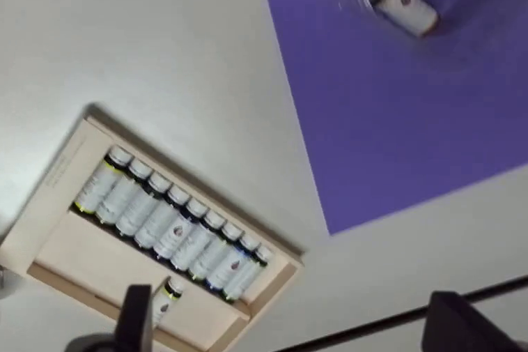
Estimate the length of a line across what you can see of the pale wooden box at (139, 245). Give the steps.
Actual span ≈ 28.1 cm
Edge pixels: (40, 183), (257, 319)
Span in pixels = √((257 - 40)² + (319 - 183)²) = 256 px
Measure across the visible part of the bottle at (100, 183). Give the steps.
Actual span ≈ 7.6 cm
Edge pixels: (81, 211), (124, 150)
Span in pixels = √((124 - 81)² + (211 - 150)²) = 75 px
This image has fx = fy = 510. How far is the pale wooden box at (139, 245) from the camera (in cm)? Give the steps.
Depth = focal length × actual span / span in pixels = 510 × 28.1 / 256 = 56.0 cm
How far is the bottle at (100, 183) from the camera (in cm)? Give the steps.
Depth = focal length × actual span / span in pixels = 510 × 7.6 / 75 = 51.7 cm
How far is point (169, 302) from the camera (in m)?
0.577
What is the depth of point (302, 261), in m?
0.593
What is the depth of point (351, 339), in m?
0.656
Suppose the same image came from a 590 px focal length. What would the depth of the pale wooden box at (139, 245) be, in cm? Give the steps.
Depth = focal length × actual span / span in pixels = 590 × 28.1 / 256 = 64.8 cm
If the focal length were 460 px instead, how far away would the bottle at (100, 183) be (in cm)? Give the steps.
Depth = focal length × actual span / span in pixels = 460 × 7.6 / 75 = 46.6 cm
